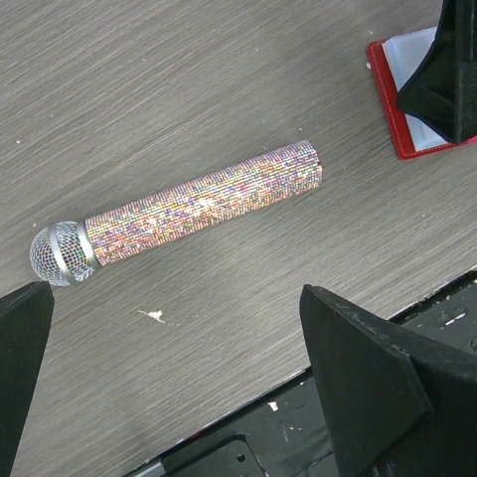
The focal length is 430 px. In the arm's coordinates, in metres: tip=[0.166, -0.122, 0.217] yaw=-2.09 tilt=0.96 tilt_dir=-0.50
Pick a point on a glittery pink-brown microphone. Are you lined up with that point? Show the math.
Glittery pink-brown microphone: pixel (76, 247)
Where the gripper would land if it went straight down: (185, 283)
Error right in the image ≈ -0.079 m
Error up in the image ≈ 0.026 m
Image right, in the arm's axes = (cos(yaw), sin(yaw)) = (cos(-2.09), sin(-2.09)) = (-0.496, -0.868)
Image up, in the arm's axes = (-sin(yaw), cos(yaw)) = (0.868, -0.496)
Move = error right × image right + error up × image up = -0.079 × (-0.496, -0.868) + 0.026 × (0.868, -0.496) = (0.062, 0.056) m
Goal = tip + move = (0.166, -0.122) + (0.062, 0.056) = (0.228, -0.066) m
Distance to move = √(0.062² + 0.056²) = 0.084 m
Lined up (within 0.02 m)? 0.084 ≥ 0.02, so no
